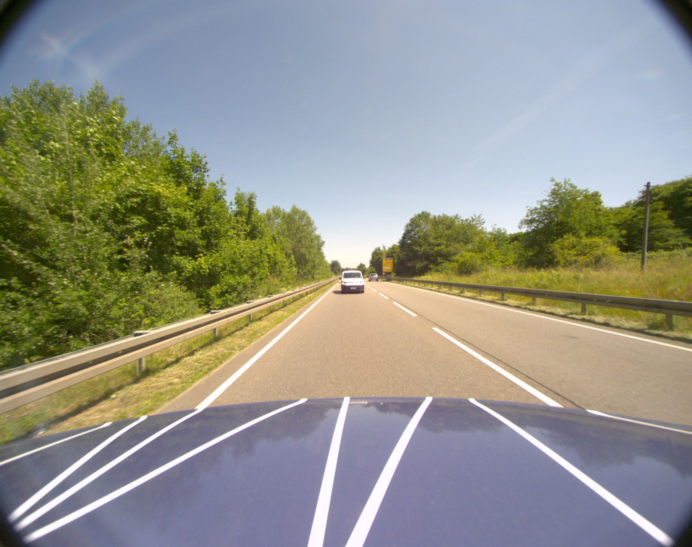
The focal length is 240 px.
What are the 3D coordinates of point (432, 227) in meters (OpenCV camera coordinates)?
(14.23, -8.22, 40.80)

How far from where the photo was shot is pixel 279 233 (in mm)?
38302

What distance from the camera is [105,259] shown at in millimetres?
6349

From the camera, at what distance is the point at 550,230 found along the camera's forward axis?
72.1 feet

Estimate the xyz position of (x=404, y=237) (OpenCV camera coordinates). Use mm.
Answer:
(10287, -6895, 43438)

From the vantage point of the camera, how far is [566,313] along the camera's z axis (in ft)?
29.6

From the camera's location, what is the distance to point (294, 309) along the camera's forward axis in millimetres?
11008

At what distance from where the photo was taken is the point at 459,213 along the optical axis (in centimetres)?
3750

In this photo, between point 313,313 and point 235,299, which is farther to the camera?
point 235,299

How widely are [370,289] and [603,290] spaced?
16109 millimetres

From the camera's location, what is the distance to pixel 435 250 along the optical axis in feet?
122

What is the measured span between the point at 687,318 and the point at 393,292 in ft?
47.2

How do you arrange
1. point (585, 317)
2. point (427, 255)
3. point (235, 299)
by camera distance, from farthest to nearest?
point (427, 255) → point (235, 299) → point (585, 317)

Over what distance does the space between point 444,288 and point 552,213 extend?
12.1 meters

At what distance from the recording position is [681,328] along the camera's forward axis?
5467 millimetres

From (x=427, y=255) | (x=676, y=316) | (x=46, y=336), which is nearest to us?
(x=46, y=336)

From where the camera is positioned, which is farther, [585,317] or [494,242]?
[494,242]

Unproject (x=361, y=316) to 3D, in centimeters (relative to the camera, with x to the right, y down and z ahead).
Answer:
(54, 151, 917)

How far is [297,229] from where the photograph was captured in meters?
39.6

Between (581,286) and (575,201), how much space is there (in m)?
15.0

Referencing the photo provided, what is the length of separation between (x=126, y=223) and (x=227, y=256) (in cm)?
448

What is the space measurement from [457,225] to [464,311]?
33.3 meters

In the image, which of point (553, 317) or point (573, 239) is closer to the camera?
point (553, 317)
